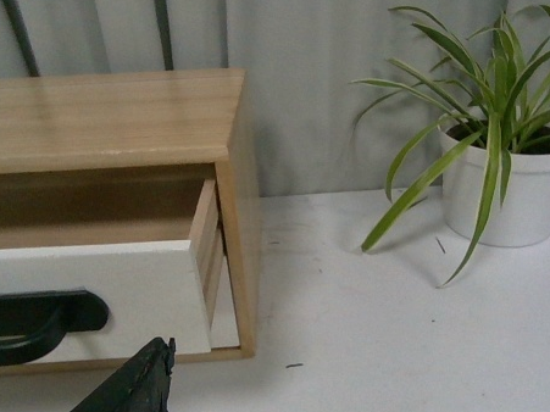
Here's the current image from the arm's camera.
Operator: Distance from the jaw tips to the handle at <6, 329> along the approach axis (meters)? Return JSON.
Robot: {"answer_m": 0.114}
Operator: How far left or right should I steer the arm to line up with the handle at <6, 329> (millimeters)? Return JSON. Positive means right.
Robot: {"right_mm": -165}
